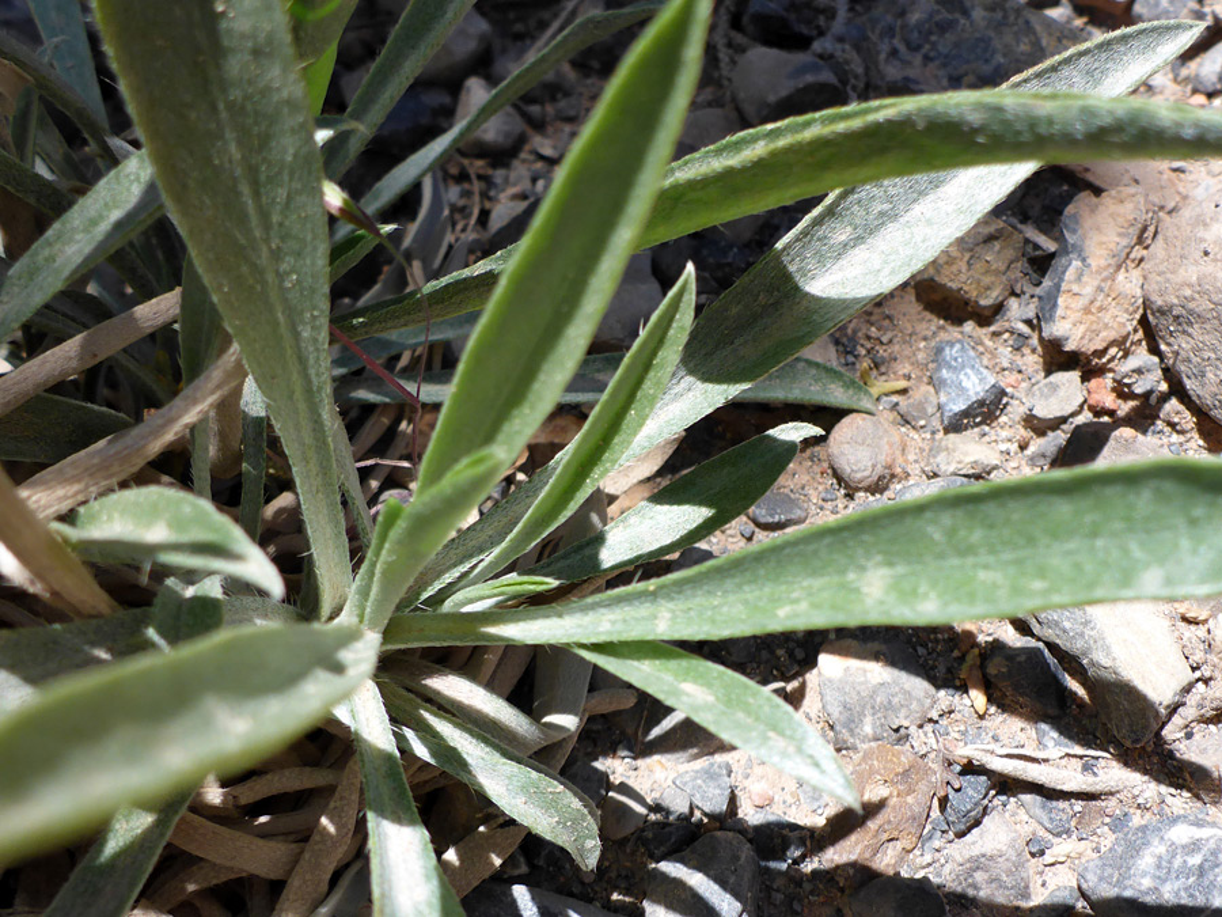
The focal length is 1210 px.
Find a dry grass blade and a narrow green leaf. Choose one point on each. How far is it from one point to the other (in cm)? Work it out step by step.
Dry grass blade: at (129, 444), depth ≈ 10.6 cm
Narrow green leaf: at (873, 242), depth ≈ 11.9 cm
Gap across the image ≈ 7.1 cm
Depth gap = 11.9 - 10.6 = 1.3 cm
Total distance = √(gap across the image² + depth gap²) = √(7.1² + 1.3²) = 7.2 cm
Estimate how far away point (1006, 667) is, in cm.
13.7
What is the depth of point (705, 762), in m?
0.137
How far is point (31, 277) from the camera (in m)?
0.105
